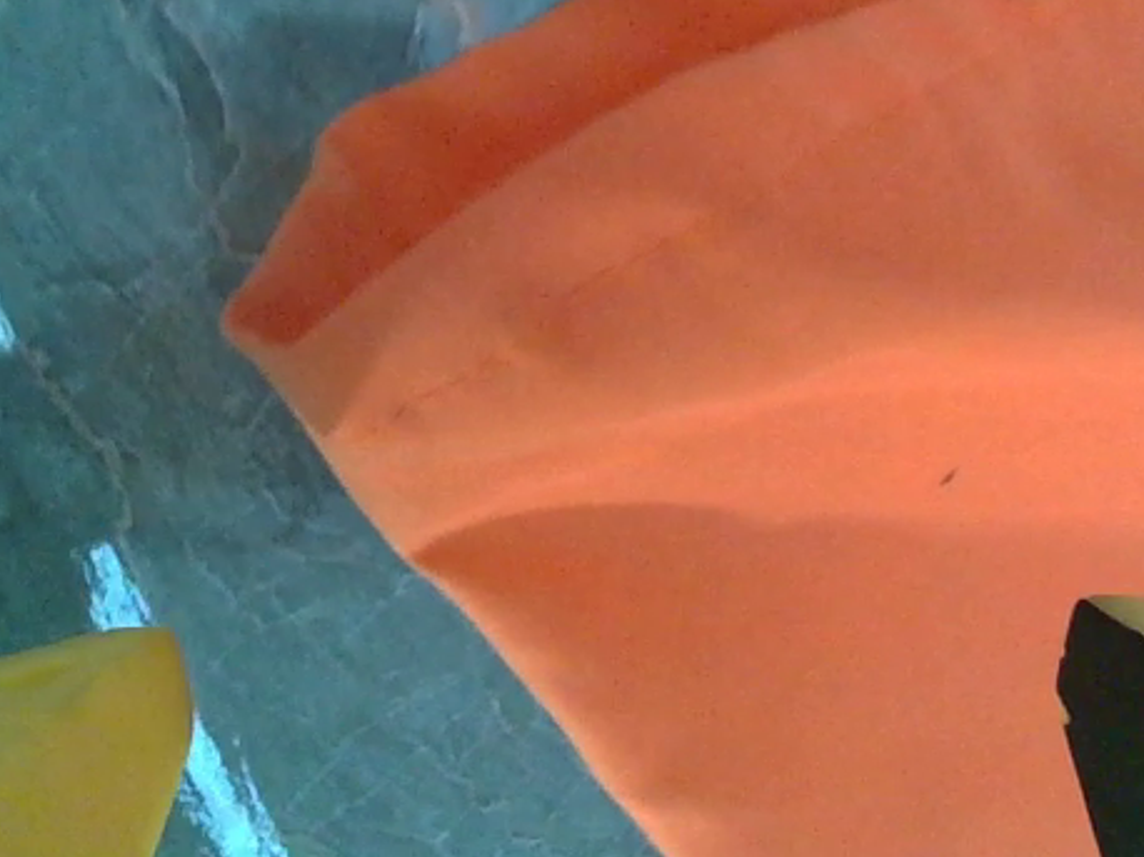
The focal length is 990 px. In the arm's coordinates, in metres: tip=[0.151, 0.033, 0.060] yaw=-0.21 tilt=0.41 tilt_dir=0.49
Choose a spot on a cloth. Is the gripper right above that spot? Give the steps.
Cloth: pixel (910, 273)
Where the gripper would land: (521, 486)
Offset right in the image ≈ 0.058 m
Offset up in the image ≈ 0.026 m
Image right, in the arm's axes = (cos(yaw), sin(yaw)) = (cos(-0.21), sin(-0.21)) = (0.978, -0.208)
Image up, in the arm's axes = (-sin(yaw), cos(yaw)) = (0.208, 0.978)
Move = offset right * image right + offset up * image up = 0.058 * (0.978, -0.208) + 0.026 * (0.208, 0.978) = (0.062, 0.013) m
Goal = tip + move = (0.151, 0.033) + (0.062, 0.013) = (0.213, 0.046) m
Length of the move = sqrt(0.062^2 + 0.013^2) = 0.063 m
Lined up (within 0.02 m)? 0.063 >= 0.02, so no
